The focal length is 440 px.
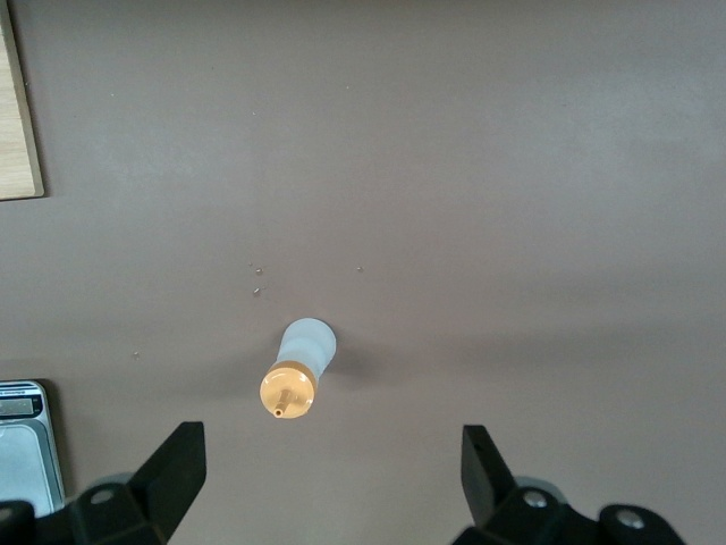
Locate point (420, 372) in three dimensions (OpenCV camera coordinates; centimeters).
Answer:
(7.3, 13.1, 58.5)

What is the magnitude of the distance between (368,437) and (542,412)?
239 millimetres

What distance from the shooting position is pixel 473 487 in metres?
0.132

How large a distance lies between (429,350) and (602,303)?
0.232m

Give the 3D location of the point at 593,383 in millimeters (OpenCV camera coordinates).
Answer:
(305, 145, 582)

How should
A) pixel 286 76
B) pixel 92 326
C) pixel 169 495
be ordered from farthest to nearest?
1. pixel 92 326
2. pixel 286 76
3. pixel 169 495

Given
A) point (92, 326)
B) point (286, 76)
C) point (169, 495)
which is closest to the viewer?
point (169, 495)

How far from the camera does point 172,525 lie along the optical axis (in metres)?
0.124

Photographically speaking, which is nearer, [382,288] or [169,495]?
[169,495]

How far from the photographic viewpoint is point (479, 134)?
535 millimetres

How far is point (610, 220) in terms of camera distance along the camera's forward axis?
54.8 centimetres

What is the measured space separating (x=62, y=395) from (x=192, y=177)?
0.356m

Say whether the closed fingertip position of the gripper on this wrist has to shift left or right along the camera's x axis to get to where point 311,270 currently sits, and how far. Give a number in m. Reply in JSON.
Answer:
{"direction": "left", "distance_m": 0.059}

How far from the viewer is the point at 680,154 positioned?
53.4cm

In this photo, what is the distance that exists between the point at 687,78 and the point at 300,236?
50.6cm

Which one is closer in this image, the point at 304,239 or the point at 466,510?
the point at 304,239

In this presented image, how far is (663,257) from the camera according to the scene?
1.817 ft

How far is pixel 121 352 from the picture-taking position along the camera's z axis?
590mm

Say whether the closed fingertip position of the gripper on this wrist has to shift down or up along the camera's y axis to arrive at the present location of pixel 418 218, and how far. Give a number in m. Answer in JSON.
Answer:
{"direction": "up", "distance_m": 0.130}

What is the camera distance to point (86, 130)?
0.545 m

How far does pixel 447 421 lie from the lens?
1.954ft

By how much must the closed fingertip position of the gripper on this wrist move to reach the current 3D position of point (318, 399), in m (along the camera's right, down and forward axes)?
(-0.054, 0.109, 0.431)

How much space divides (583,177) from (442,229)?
18.5 centimetres

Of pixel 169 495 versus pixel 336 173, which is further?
pixel 336 173

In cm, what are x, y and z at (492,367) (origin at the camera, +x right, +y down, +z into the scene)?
(16.9, 12.3, 58.2)

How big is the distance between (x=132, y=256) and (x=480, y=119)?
18.70 inches

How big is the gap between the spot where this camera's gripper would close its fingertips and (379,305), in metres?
0.410
